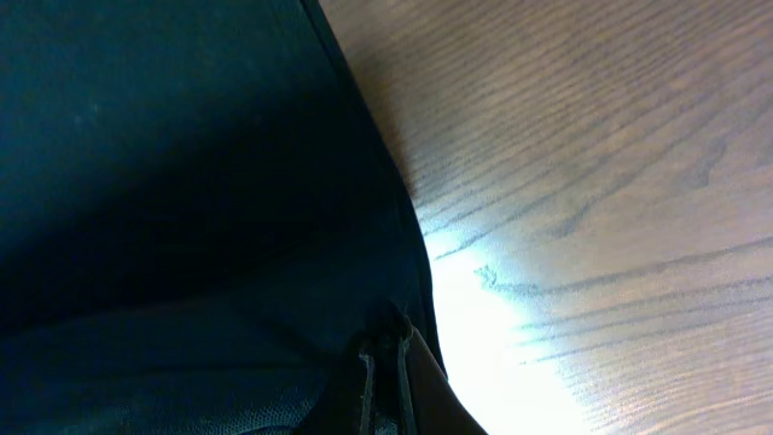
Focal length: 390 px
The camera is twenty-one centimetres above the tabletop.
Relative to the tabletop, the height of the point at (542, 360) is zero centimetres.
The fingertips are thirteen centimetres off the tabletop.
